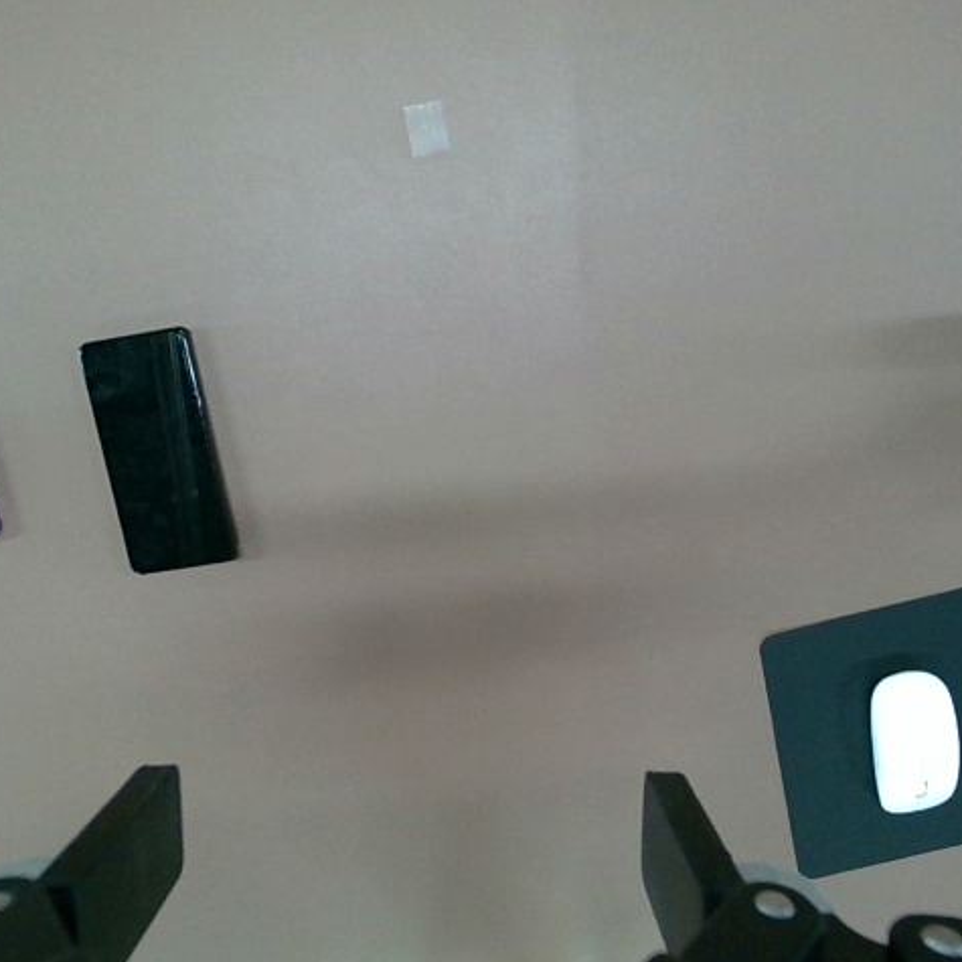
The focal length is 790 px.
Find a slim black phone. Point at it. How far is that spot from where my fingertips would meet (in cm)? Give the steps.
Where the fingertips would meet: pixel (414, 788), depth ≈ 16.4 cm
Slim black phone: pixel (140, 375), depth ≈ 50.1 cm
Forward = object depth - fingertip depth = 50.1 - 16.4 = 33.7 cm
Right of the fingertips ≈ -19.7 cm
Down from the fingertips ≈ -13.6 cm
Straight-line distance = √(forward² + right² + down²) = √(33.7² + (-19.7)² + (-13.6)²) = 41.3 cm
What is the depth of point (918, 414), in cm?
52.5
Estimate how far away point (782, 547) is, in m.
0.54
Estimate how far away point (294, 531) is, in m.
0.53
